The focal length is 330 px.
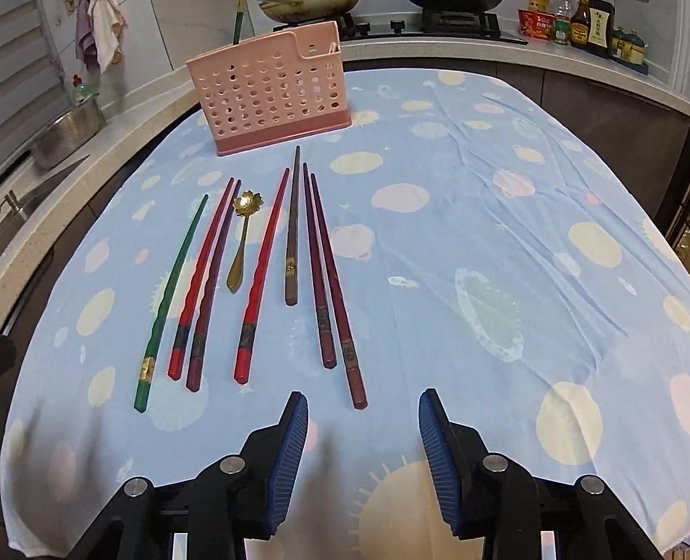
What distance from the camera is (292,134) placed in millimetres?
403

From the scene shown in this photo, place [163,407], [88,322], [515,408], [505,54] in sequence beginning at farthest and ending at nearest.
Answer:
[505,54]
[88,322]
[163,407]
[515,408]

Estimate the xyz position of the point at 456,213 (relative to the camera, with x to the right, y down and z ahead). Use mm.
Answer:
(88, -55, 255)

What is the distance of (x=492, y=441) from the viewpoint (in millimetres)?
137

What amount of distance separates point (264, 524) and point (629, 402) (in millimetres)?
196

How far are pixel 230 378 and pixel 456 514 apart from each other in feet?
0.517

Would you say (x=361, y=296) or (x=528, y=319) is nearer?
(x=528, y=319)

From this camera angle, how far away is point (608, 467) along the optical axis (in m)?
0.111

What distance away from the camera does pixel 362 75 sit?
539 mm

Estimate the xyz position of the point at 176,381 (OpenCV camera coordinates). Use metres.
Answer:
(-0.110, 0.062, 0.190)

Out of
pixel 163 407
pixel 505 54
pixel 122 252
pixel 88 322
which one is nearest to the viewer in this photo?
pixel 163 407

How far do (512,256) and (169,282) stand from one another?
0.268 m

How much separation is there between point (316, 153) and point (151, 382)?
28.5 centimetres

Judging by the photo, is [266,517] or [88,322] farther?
[88,322]

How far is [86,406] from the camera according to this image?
0.606ft

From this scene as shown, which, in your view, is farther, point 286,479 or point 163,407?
point 163,407

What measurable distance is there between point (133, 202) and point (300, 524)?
0.429m

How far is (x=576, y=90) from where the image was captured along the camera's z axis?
0.575 meters

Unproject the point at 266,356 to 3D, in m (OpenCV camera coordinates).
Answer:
(-0.047, 0.045, 0.193)

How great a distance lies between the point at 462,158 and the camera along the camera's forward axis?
1.027 feet

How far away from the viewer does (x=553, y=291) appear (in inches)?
7.50

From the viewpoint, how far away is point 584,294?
0.608 ft

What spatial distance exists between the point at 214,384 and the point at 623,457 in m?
0.240
